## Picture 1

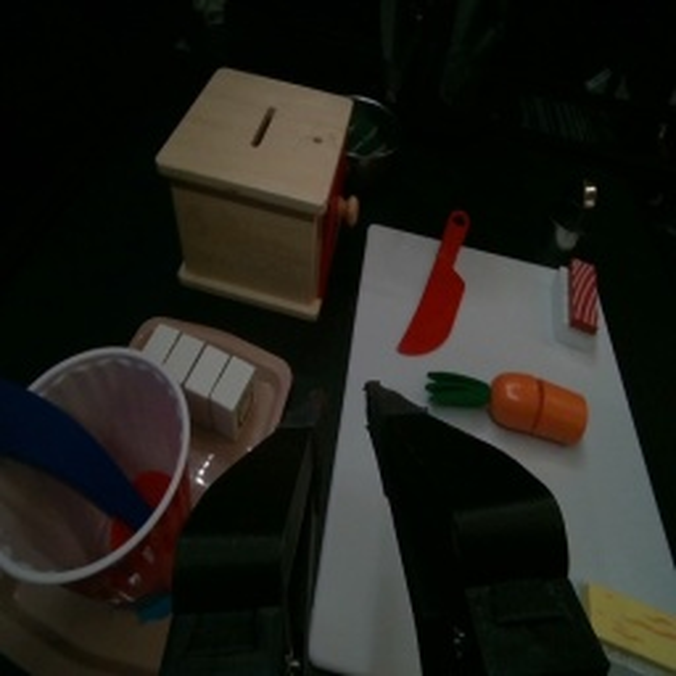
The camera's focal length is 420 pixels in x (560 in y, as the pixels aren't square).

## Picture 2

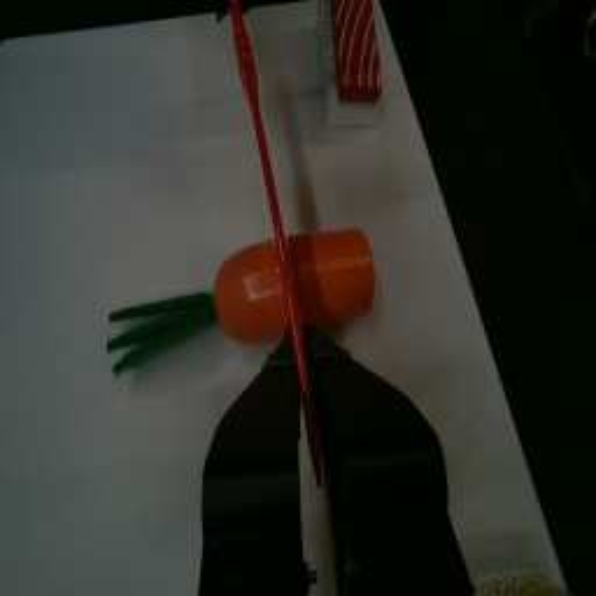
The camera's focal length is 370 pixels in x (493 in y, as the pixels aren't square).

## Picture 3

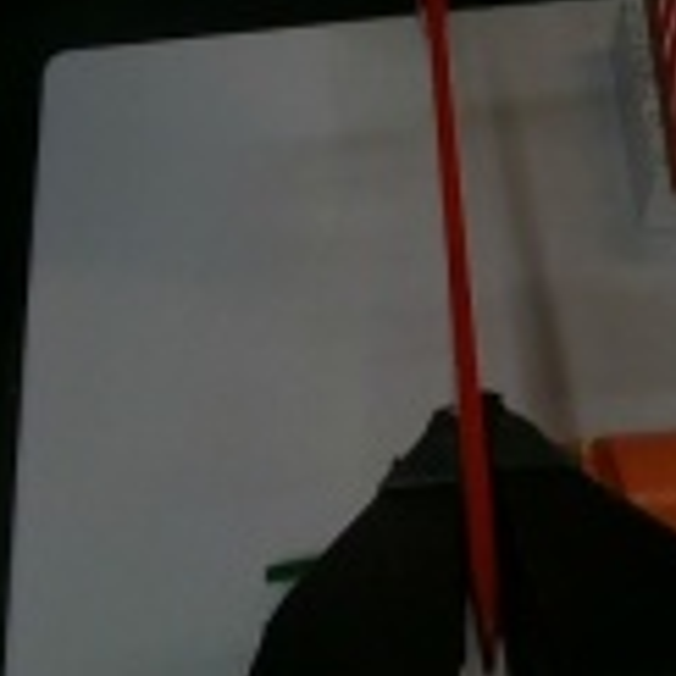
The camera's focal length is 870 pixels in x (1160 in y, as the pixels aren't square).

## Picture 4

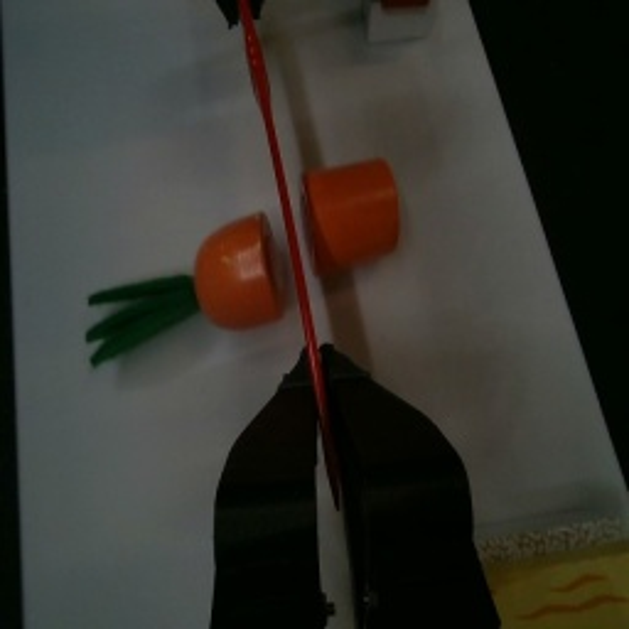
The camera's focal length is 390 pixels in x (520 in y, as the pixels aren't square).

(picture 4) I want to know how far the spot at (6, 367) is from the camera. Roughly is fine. Roughly 18 cm.
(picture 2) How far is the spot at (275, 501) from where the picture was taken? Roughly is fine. Somewhere near 7 cm.
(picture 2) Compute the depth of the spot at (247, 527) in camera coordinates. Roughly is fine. It's about 7 cm away.
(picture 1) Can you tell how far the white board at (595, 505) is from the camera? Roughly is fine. I'd estimate 34 cm.
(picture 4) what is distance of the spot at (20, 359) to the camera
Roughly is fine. Close to 18 cm.
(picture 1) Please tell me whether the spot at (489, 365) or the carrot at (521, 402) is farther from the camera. My answer is the spot at (489, 365).
